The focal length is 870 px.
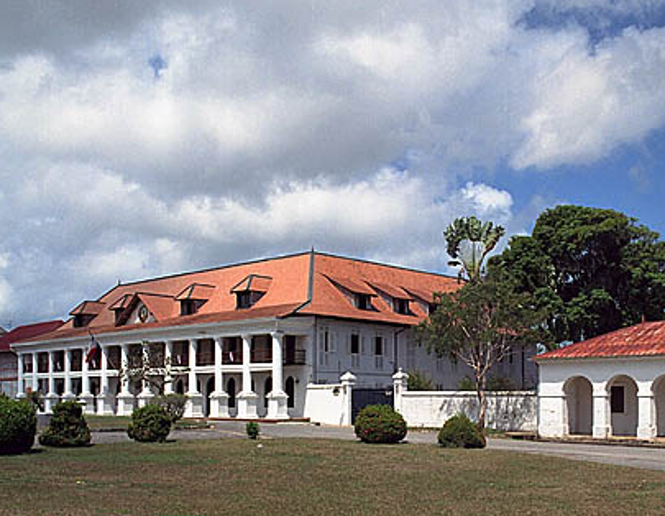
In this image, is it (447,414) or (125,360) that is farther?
(125,360)

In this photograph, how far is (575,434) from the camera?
32545 mm

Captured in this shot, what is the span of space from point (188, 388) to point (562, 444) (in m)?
29.0

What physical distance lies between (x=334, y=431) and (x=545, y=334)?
35.5 feet

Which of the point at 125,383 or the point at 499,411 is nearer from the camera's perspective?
the point at 499,411

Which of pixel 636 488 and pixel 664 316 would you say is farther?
pixel 664 316

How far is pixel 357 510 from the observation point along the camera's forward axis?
11731mm

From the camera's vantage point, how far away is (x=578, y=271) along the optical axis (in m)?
41.9

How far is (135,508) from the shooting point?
1154 cm

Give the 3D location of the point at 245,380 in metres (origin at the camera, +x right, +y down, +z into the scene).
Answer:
(-4.79, 6.79, 48.30)

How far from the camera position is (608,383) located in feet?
99.3

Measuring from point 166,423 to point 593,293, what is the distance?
2216 cm

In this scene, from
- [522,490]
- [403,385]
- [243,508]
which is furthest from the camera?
[403,385]

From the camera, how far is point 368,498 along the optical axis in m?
13.0

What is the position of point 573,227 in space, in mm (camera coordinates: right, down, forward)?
(11598, -1449, 41196)

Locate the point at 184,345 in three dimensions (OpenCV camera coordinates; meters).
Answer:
(-9.23, 5.53, 54.95)

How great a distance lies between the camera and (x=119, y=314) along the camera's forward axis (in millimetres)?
59244

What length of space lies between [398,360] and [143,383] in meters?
15.4

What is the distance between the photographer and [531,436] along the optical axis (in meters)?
32.6

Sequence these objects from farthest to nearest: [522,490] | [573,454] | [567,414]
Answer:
[567,414], [573,454], [522,490]

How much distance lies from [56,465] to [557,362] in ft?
64.9

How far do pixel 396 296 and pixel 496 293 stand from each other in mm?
18778

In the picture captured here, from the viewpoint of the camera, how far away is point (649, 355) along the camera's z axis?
2875cm
